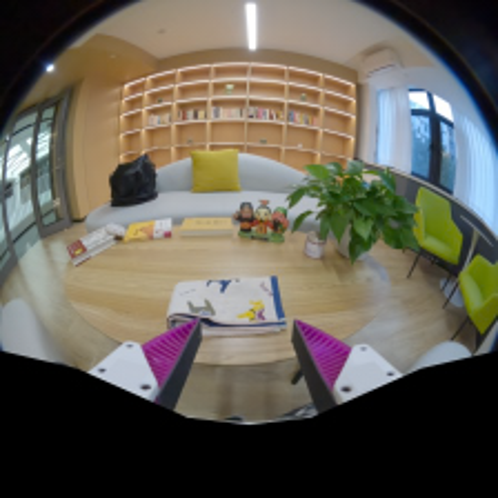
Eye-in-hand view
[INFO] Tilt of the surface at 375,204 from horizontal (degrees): 24 deg
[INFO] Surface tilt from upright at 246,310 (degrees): 79 deg
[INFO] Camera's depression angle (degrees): 30 deg
